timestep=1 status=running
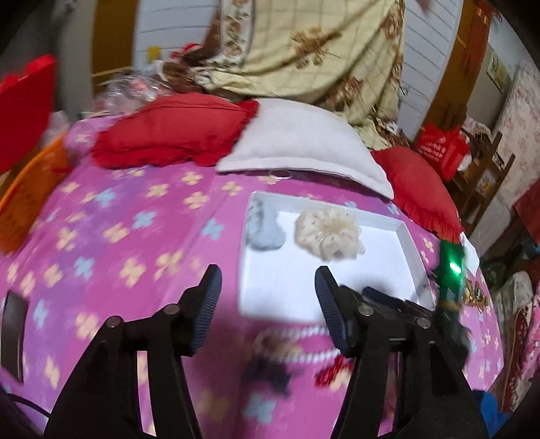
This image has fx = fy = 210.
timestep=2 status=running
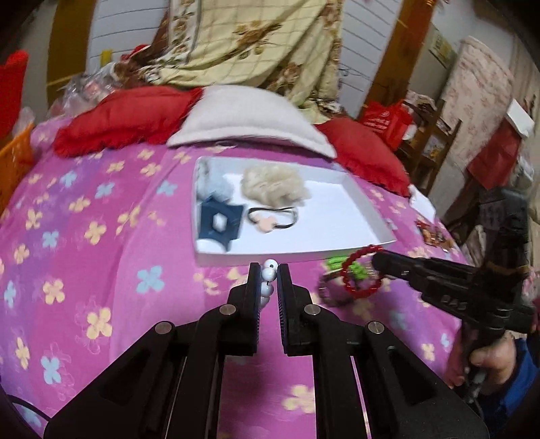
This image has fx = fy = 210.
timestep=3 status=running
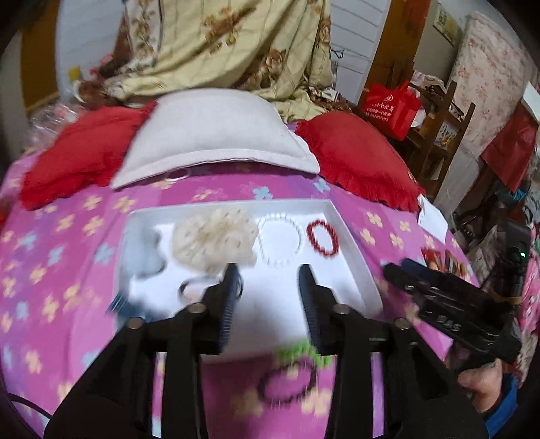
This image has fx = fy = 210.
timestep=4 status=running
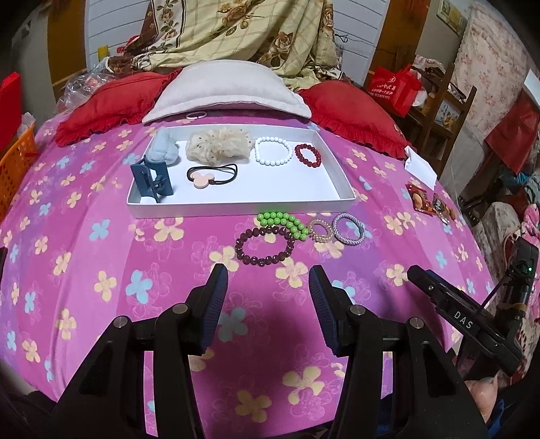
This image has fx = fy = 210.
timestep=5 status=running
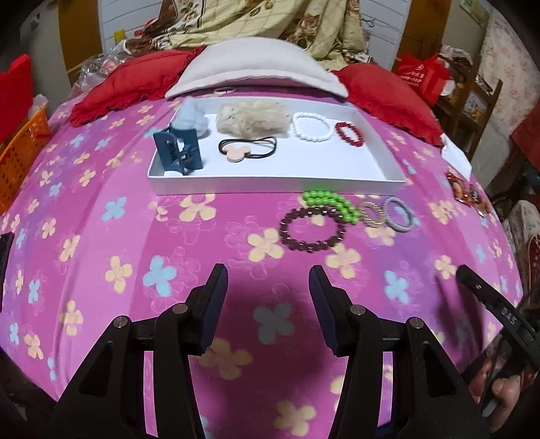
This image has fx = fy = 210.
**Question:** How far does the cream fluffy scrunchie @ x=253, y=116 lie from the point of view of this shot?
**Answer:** 27.1 centimeters

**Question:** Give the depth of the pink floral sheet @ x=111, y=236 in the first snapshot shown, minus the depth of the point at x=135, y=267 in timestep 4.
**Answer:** 4.9 centimeters

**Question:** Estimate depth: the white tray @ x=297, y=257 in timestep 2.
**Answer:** 27.1 centimeters

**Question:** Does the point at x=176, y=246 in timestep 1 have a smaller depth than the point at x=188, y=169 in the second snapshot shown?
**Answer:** yes

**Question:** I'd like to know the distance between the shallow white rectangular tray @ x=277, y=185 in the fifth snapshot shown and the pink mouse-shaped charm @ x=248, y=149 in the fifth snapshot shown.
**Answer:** 7.9 centimeters

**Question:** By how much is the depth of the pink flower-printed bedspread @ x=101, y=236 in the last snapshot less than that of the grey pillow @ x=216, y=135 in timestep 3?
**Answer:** 16.3 centimeters

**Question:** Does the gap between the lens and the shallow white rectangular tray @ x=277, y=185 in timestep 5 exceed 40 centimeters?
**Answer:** no

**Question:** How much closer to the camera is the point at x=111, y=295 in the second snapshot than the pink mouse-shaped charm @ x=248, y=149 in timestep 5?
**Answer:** 9.8 centimeters

